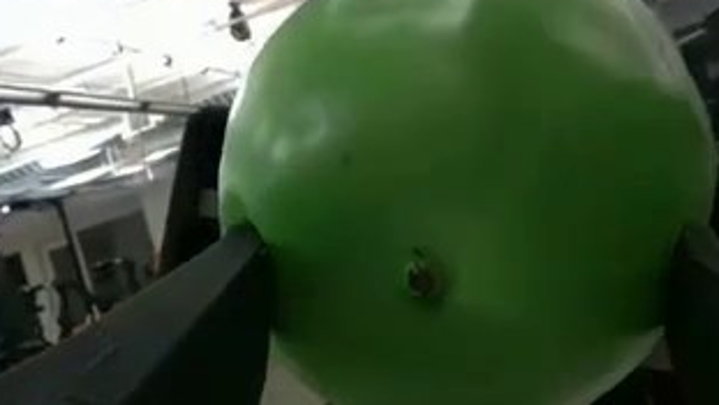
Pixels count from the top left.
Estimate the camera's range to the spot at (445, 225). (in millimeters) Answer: Approx. 94 mm.
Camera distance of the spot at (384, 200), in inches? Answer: Approx. 3.8 in.
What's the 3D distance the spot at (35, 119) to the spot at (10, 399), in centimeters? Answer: Approx. 544.2 cm.
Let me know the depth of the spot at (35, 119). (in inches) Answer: Approx. 198.6 in.
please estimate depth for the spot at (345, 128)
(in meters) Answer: Approx. 0.097 m.
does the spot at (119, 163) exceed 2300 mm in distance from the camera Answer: Yes.
